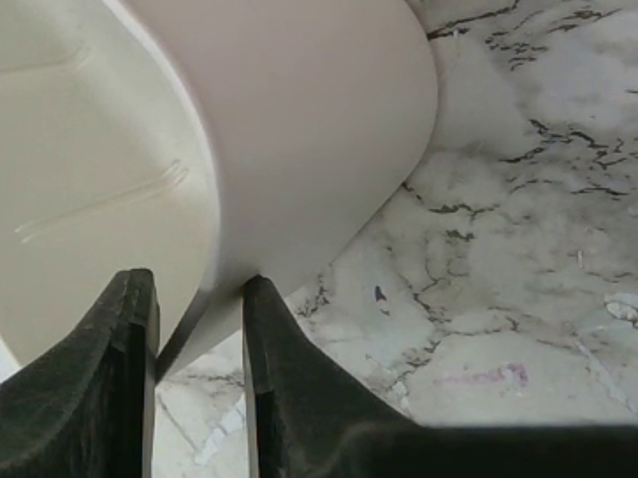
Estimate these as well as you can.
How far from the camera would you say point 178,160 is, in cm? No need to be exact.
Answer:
~23 cm
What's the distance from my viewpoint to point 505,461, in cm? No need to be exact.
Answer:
~3 cm
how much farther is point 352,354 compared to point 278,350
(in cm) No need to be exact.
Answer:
~12 cm
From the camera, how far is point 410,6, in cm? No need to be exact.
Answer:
~17 cm
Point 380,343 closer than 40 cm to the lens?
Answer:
yes
